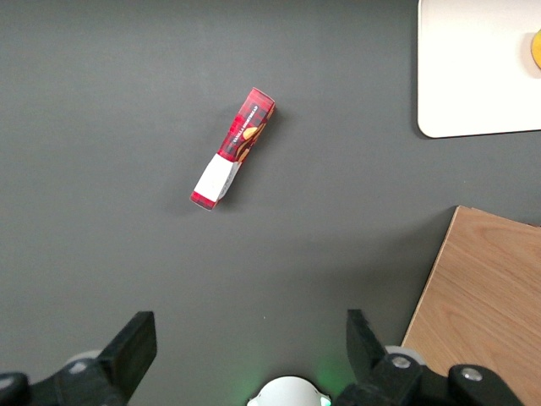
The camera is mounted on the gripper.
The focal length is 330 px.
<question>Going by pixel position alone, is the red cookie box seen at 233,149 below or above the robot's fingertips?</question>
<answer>Above.</answer>
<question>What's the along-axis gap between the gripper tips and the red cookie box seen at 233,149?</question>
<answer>Approx. 38.1 centimetres.</answer>
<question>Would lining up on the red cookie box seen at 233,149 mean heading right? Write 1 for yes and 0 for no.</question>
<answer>0</answer>
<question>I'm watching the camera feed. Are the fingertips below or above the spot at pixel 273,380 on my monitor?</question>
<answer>Above.</answer>
